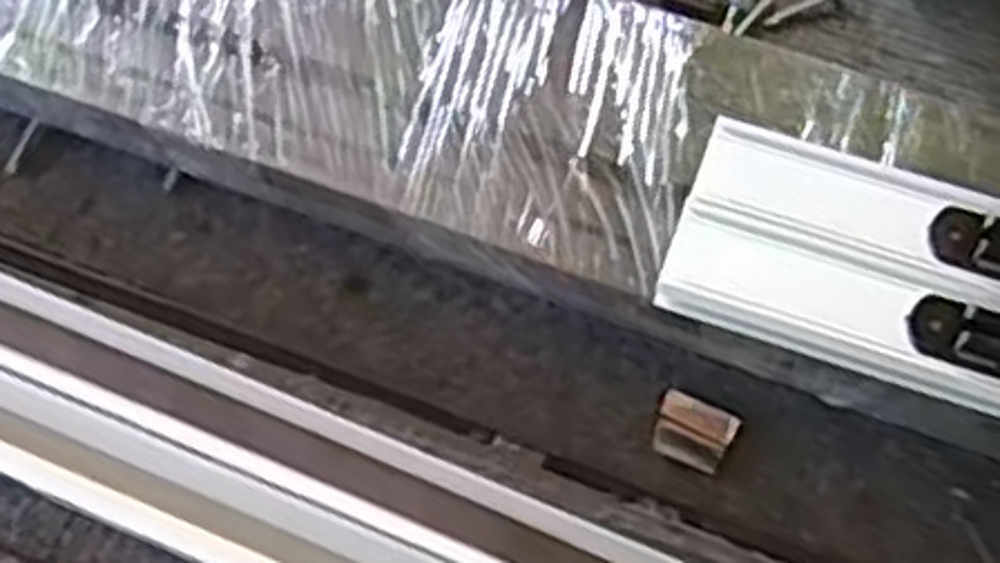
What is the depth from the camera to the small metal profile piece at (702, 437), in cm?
39.7
